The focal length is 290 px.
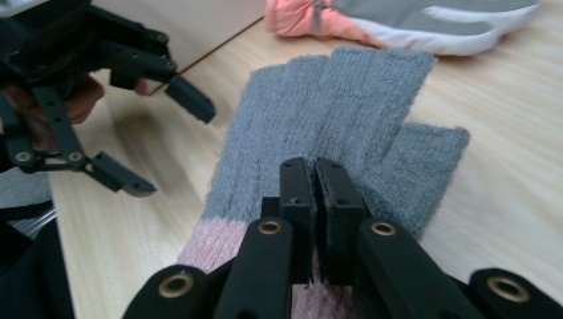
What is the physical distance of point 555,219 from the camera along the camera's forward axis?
14.8cm

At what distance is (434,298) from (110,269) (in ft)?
0.710

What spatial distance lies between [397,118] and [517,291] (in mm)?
69

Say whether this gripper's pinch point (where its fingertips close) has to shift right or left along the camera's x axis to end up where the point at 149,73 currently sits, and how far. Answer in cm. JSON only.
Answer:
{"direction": "left", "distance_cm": 10.3}

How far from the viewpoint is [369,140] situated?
110 millimetres

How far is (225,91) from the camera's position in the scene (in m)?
0.270

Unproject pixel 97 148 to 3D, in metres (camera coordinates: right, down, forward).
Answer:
(-0.175, -0.011, 0.274)

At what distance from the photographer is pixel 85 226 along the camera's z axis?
0.741ft

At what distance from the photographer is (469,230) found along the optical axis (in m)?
0.155

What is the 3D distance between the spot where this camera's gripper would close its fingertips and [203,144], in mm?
148

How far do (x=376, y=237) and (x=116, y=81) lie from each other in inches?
8.50

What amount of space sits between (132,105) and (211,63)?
9.3 centimetres

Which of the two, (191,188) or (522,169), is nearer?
(522,169)

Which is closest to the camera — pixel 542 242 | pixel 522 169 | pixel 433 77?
pixel 542 242

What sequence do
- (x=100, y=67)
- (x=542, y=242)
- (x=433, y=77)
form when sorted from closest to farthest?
(x=542, y=242)
(x=100, y=67)
(x=433, y=77)

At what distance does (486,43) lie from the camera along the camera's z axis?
19.5 cm

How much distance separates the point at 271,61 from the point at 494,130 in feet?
0.615

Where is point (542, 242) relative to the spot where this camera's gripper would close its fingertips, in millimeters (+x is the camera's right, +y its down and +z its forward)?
(123, 35, 32)

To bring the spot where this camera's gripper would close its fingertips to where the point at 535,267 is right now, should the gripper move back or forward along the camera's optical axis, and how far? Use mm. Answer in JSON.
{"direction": "forward", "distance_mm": 27}

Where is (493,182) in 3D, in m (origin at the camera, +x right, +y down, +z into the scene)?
(0.122, 0.014, 0.165)

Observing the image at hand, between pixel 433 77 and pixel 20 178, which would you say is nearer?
pixel 433 77

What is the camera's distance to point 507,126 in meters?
0.181

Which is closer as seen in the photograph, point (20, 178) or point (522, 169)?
point (522, 169)

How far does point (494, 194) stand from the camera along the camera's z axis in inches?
6.36

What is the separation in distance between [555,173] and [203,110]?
225 millimetres

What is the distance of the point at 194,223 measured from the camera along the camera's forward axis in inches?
7.91

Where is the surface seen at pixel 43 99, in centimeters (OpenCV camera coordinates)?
(-14.0, -3.5, 16.8)
